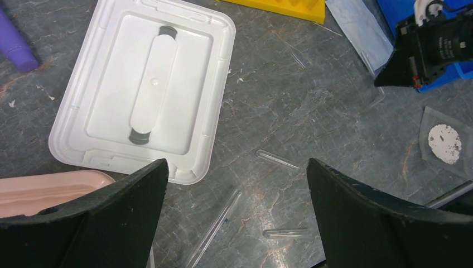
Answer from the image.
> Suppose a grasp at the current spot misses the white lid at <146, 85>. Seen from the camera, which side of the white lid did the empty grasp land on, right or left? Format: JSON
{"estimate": "right"}
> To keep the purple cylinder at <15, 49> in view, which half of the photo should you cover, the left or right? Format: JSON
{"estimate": "right"}
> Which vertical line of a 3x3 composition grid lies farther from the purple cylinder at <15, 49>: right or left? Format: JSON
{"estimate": "right"}
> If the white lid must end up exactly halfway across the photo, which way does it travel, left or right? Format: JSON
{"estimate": "right"}
